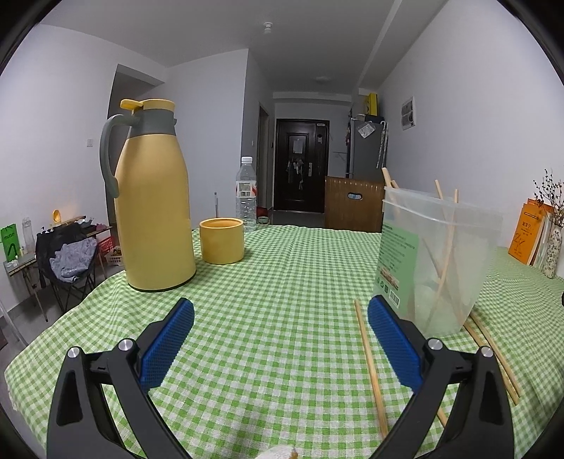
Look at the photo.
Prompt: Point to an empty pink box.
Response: not found

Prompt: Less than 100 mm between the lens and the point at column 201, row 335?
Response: no

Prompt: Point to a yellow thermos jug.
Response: column 155, row 212

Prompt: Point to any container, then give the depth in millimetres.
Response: column 434, row 261, 181 mm

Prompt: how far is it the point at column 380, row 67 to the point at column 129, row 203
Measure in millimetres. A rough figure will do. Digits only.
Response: 3371

